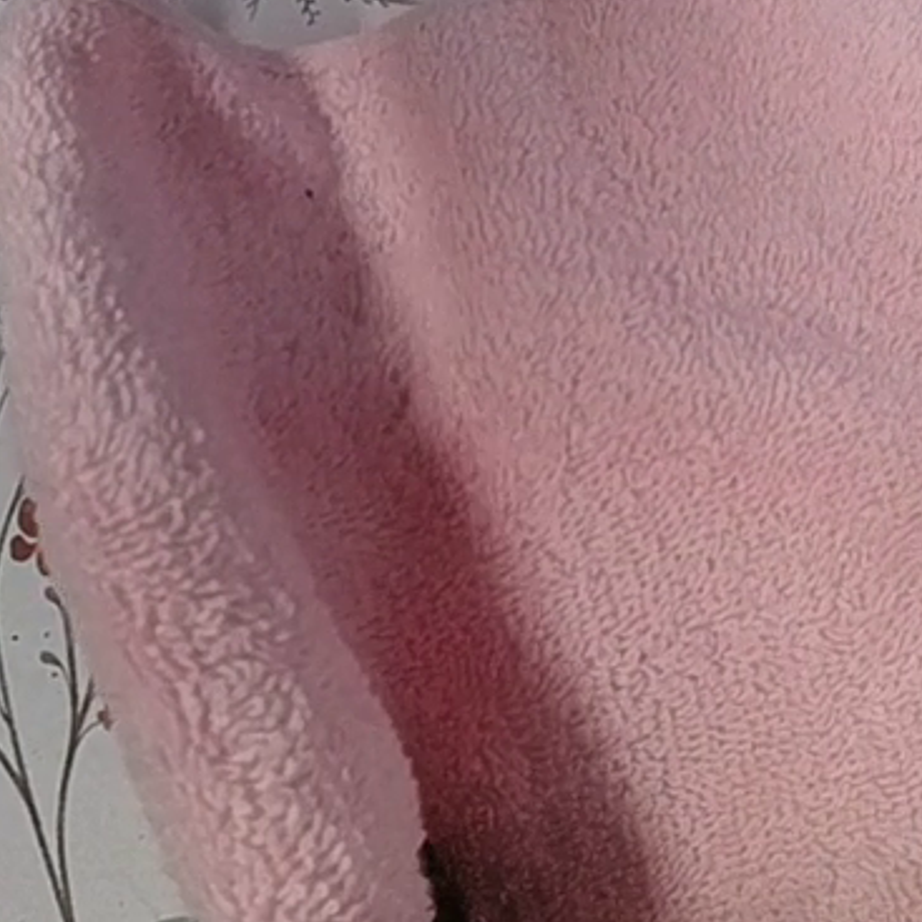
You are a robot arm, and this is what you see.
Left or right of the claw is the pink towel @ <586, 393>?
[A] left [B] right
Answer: B
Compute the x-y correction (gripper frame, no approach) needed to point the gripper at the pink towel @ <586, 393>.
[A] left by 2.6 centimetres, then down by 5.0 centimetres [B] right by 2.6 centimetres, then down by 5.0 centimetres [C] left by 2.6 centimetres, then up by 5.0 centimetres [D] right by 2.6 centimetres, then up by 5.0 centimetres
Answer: D
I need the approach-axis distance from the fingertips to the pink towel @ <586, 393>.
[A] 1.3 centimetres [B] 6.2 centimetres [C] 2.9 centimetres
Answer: C
